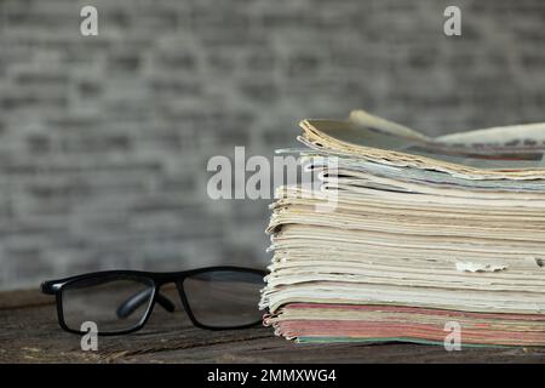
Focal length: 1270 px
Query: what is distance of the eyeglasses frame to the camera
Result: 75.7 centimetres.
Query: wondering how long the black eyeglasses is
Result: 13.4 centimetres.
Query: From end to end, how long is the eyeglasses frame?
Result: 12.8 centimetres.
